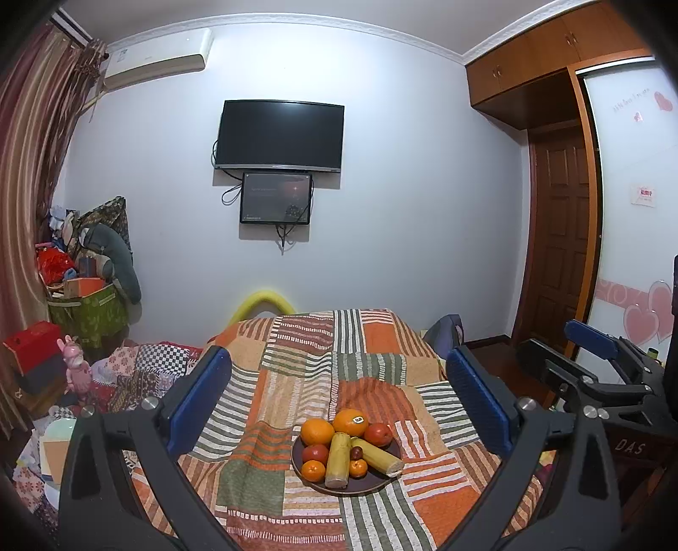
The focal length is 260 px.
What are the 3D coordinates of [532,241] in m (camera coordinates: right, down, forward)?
(1.667, -0.277, 1.802)

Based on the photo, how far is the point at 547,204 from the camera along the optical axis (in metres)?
1.60

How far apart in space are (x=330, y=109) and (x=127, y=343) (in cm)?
202.8

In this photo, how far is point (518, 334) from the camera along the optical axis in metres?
1.93

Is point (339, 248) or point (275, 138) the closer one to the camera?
point (275, 138)

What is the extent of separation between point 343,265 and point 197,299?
0.94m

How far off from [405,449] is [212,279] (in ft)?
4.56

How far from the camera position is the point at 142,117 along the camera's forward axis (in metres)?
1.09

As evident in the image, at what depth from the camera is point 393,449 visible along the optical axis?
386 mm

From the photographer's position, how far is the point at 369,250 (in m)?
1.61

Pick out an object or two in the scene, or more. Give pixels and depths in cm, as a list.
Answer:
- plate [373,483]: 30.7 cm
- patchwork striped bedspread [304,377]: 64.1 cm

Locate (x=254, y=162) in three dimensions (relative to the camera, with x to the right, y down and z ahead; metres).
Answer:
(-0.472, -0.612, 1.289)

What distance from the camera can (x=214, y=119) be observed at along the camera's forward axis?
1.24 meters

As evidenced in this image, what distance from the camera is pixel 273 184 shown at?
1.33 m

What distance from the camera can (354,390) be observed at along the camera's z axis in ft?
1.89

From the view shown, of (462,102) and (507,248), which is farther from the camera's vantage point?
(507,248)

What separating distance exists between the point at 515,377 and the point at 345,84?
242.9 cm
